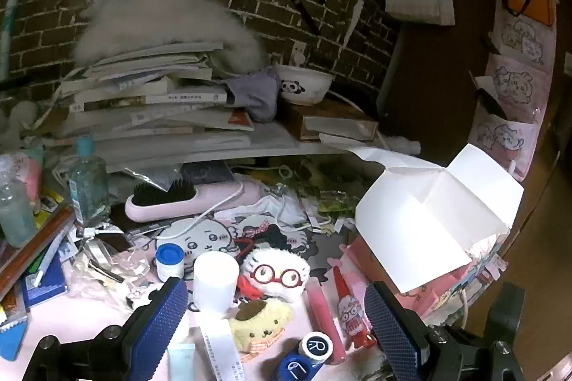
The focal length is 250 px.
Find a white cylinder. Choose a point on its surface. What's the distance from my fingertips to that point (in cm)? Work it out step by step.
Where the fingertips would meet: pixel (272, 280), depth ≈ 13.1 cm
White cylinder: pixel (214, 279), depth ≈ 20.2 cm
Forward = object depth − fingertip depth = 20.2 − 13.1 = 7.1 cm
Right of the fingertips ≈ -4.8 cm
Down from the fingertips ≈ 2.0 cm
Distance = √(forward² + right² + down²) = √(7.1² + (-4.8)² + 2.0²) = 8.8 cm
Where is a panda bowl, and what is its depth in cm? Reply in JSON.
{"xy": [302, 84], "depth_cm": 38.2}
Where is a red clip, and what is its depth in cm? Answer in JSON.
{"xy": [352, 316], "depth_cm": 24.0}
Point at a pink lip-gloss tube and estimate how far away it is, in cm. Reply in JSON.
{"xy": [325, 316], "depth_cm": 23.7}
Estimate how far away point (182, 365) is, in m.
0.18
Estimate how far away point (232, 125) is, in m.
0.35
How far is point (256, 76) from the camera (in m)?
0.38
